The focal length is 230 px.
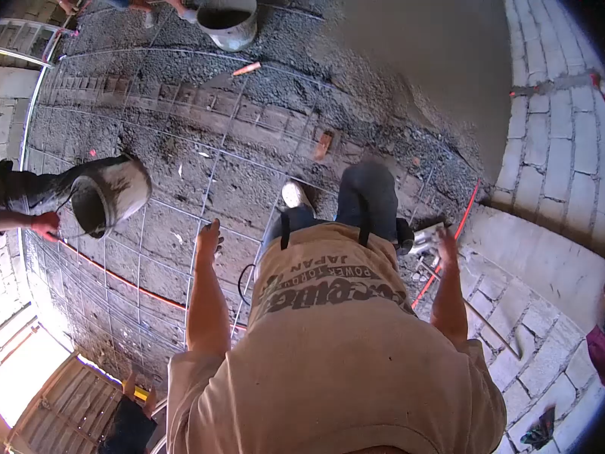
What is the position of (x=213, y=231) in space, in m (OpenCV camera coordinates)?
(-0.241, 0.012, 0.599)

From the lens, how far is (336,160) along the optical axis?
1241 mm

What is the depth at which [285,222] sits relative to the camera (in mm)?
544

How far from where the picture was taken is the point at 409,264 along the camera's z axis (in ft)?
4.768

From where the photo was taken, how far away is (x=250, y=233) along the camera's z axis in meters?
1.365

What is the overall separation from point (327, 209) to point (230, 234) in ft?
1.953

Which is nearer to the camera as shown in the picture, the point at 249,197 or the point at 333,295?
the point at 333,295

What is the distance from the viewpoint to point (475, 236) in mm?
1218

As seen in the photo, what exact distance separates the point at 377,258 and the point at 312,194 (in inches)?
36.97

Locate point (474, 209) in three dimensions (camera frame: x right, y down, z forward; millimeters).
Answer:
(1145, -119, 1236)

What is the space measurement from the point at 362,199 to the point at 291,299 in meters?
0.329

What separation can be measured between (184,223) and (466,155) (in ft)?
6.091

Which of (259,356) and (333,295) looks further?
(333,295)

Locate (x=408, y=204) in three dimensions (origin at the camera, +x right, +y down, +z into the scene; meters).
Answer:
(0.641, -0.140, 1.305)

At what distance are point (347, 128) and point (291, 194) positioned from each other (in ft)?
1.589

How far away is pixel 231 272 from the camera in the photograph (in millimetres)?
1414

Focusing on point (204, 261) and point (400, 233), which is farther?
point (400, 233)

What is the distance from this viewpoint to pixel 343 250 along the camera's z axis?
404 mm

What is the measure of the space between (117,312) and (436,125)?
2.794 metres

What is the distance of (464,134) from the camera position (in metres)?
1.118

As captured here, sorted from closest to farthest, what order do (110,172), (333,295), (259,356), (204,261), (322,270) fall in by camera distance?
1. (259,356)
2. (333,295)
3. (322,270)
4. (204,261)
5. (110,172)

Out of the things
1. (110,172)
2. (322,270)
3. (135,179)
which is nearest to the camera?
(322,270)

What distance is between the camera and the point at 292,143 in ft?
3.953
